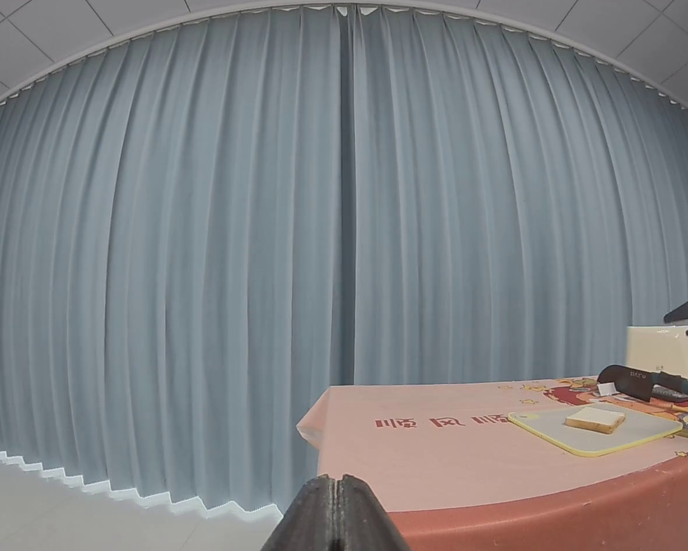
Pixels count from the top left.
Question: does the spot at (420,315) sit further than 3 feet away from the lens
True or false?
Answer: true

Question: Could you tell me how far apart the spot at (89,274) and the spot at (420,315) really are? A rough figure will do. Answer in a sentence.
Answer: It comes to 6 feet.

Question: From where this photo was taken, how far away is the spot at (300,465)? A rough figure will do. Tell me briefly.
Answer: Roughly 4 feet from the viewpoint.

